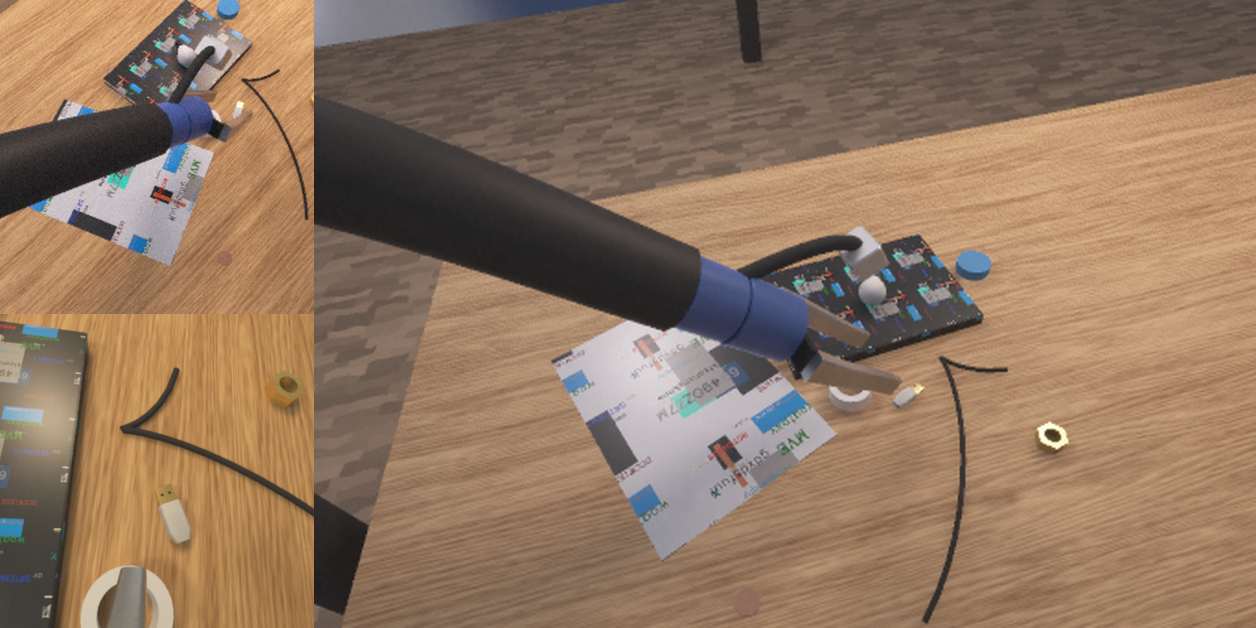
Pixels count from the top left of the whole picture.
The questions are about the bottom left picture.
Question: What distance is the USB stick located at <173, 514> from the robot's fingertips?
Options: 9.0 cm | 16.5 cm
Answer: 9.0 cm

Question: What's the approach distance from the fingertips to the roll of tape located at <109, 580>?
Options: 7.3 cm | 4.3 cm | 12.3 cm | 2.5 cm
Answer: 4.3 cm

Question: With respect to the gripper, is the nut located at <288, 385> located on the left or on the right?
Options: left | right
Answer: right

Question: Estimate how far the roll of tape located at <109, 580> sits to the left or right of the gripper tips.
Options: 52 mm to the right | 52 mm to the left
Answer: 52 mm to the left

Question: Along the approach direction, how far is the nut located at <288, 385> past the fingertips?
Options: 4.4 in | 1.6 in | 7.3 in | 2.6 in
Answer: 7.3 in

